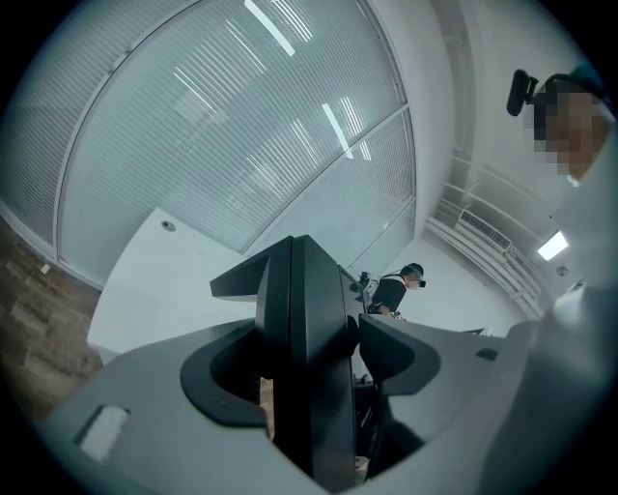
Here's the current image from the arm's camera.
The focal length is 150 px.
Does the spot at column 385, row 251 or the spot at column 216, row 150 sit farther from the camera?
the spot at column 385, row 251

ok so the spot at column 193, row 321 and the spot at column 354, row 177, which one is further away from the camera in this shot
The spot at column 354, row 177 is farther.

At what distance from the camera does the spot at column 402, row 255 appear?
Looks like 2517mm.

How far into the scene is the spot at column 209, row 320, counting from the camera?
Its depth is about 380mm.

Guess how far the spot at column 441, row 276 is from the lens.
2131mm or so.

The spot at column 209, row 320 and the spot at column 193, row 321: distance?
Somewhere around 54mm.

